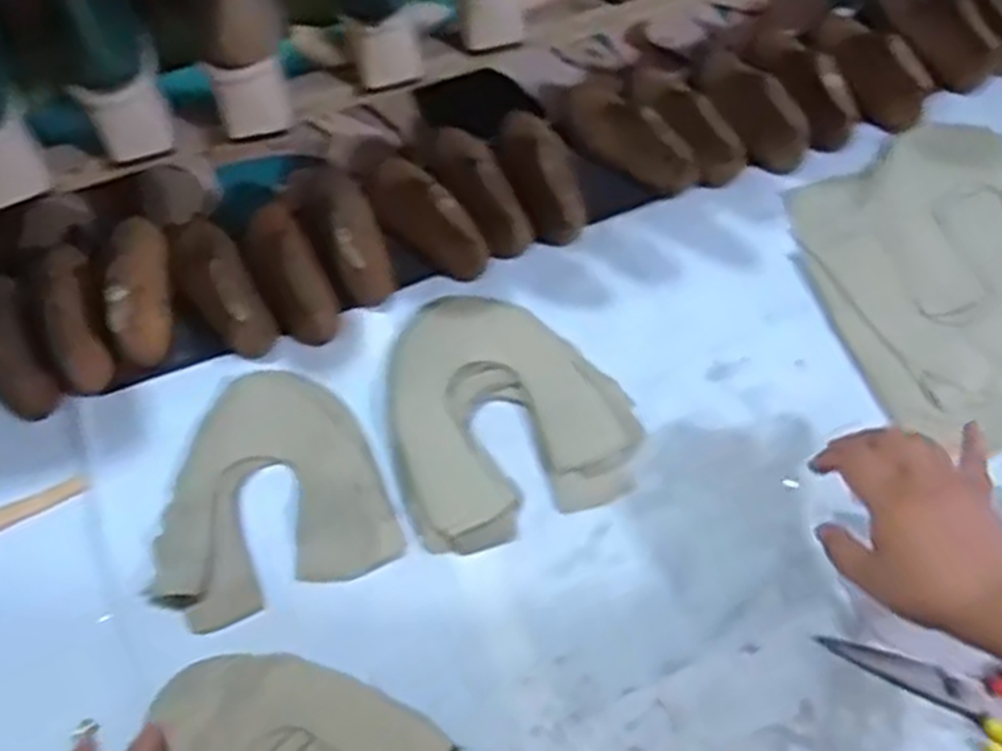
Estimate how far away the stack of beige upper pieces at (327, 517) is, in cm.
69.3
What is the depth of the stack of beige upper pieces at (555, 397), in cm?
71.1
